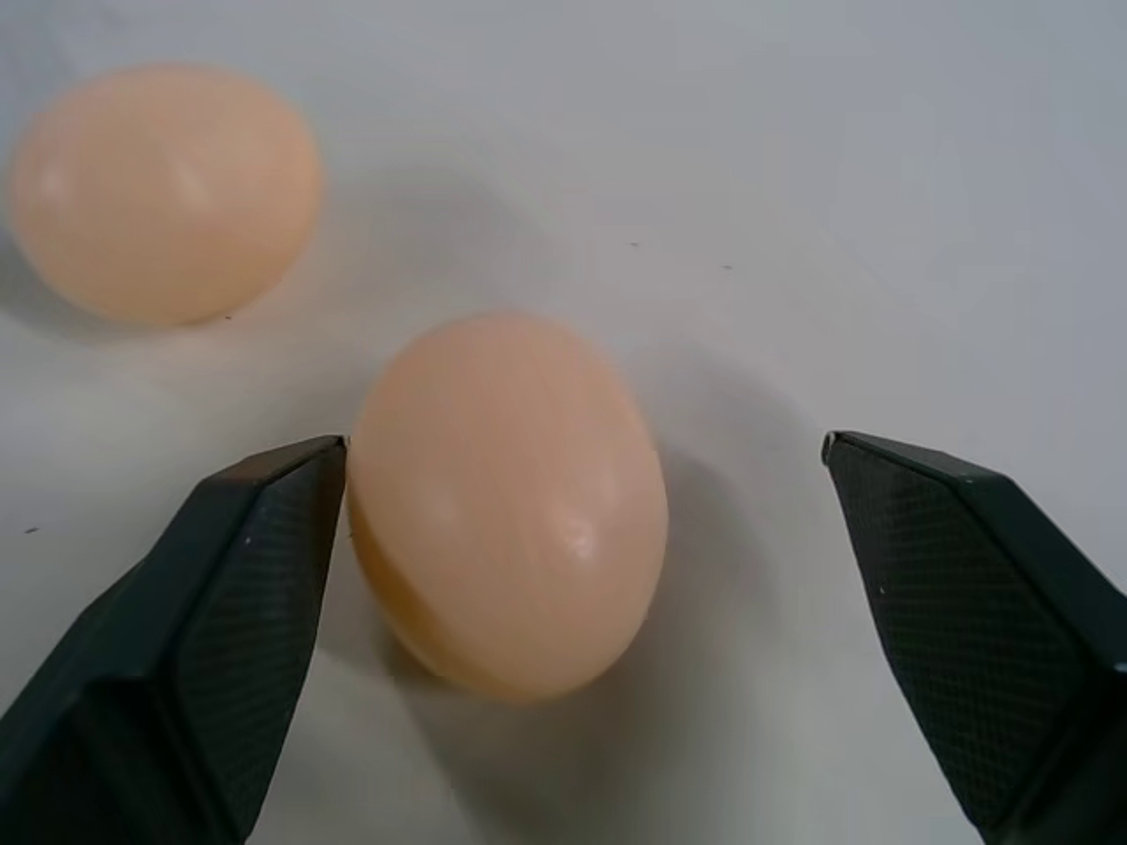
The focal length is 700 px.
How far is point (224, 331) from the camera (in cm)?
12.7
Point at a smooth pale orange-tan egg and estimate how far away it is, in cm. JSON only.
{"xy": [511, 511], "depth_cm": 7.6}
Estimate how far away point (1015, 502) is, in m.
0.070
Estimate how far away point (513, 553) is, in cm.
7.5
